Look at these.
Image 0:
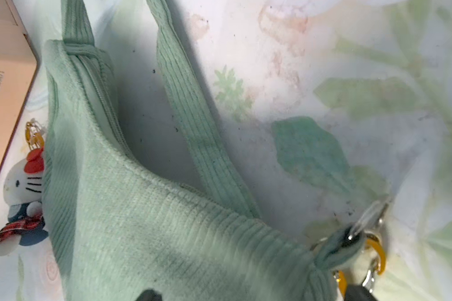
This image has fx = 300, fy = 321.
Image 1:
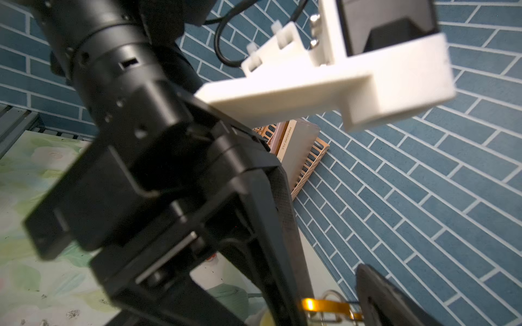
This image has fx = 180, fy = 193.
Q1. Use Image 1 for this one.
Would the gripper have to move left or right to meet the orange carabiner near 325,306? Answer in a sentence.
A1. The orange carabiner near 325,306 is positioned to the gripper's right.

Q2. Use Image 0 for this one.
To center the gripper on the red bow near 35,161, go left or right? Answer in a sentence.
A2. Measured against the claw, the red bow near 35,161 lies left.

